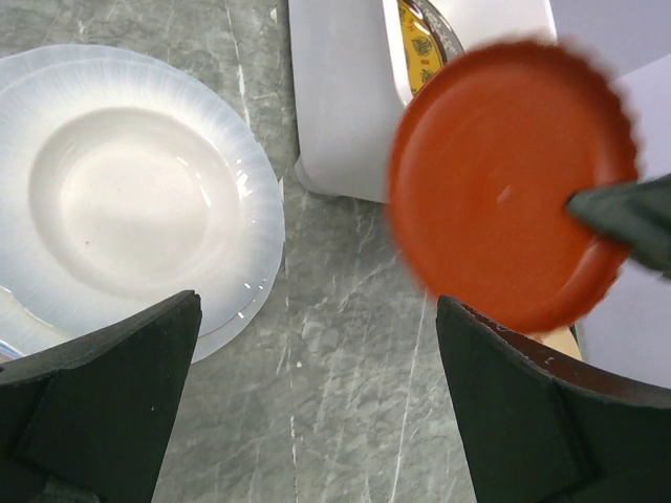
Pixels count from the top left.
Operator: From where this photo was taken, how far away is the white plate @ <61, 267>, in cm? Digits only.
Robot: 22.9
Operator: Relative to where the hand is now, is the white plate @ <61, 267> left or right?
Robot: left
